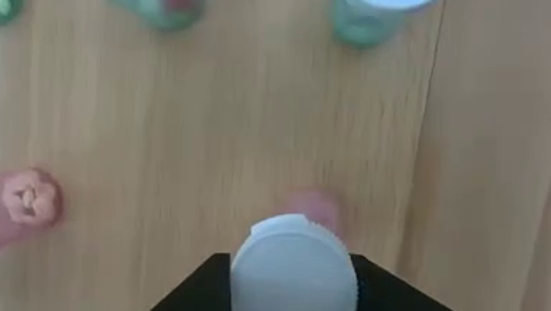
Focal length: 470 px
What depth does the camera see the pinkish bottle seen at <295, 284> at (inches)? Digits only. 3.7
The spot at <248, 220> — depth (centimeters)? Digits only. 15.7
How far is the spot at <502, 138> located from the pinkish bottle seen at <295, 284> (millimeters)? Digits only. 136
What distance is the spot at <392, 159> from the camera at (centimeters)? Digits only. 15.3
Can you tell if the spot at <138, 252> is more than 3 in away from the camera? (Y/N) Y.
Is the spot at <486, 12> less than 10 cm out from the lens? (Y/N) N.
